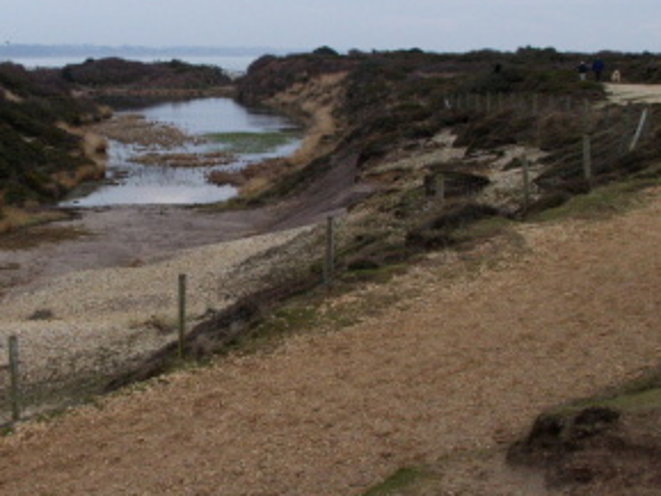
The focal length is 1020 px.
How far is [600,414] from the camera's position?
8.14 m

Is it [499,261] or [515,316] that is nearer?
[515,316]

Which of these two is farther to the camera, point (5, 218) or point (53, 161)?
point (53, 161)

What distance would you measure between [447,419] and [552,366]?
1.81 meters

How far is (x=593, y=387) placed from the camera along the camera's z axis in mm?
10615

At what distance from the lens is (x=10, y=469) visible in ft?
33.4

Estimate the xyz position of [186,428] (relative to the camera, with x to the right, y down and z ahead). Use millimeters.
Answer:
(-1535, 1924, 10850)

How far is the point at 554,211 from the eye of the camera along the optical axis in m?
18.9

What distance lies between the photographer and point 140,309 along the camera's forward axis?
20838mm

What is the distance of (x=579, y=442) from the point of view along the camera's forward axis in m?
7.93

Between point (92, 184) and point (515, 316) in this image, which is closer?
point (515, 316)

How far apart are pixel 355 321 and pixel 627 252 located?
4497mm

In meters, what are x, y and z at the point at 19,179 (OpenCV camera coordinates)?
(-15.03, -3.31, 48.01)

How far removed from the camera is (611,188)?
20.1m

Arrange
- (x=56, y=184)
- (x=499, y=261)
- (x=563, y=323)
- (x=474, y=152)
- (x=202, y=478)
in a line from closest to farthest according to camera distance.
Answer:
(x=202, y=478)
(x=563, y=323)
(x=499, y=261)
(x=474, y=152)
(x=56, y=184)

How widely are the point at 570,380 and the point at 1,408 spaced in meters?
7.97

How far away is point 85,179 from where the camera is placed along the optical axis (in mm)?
53438

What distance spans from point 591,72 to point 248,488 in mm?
49217

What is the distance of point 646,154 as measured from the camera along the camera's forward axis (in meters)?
23.0

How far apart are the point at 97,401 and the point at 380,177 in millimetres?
23745

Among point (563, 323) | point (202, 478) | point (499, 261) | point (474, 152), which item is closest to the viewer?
point (202, 478)

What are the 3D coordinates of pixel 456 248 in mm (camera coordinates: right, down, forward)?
(2007, -9, 17002)

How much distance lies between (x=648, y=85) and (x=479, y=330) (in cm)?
3684
